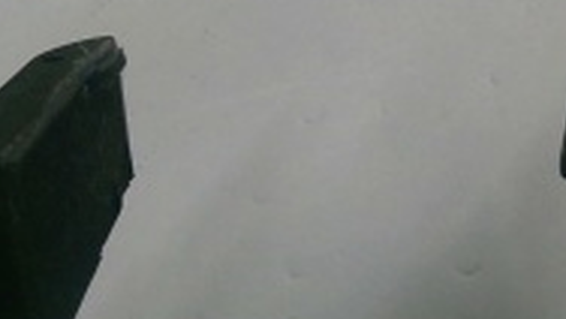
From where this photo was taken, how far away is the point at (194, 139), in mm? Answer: Approx. 203 mm.
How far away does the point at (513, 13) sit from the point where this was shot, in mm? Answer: Approx. 196 mm.
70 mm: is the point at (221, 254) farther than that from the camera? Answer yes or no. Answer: Yes.
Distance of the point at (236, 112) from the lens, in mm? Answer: Approx. 203 mm.
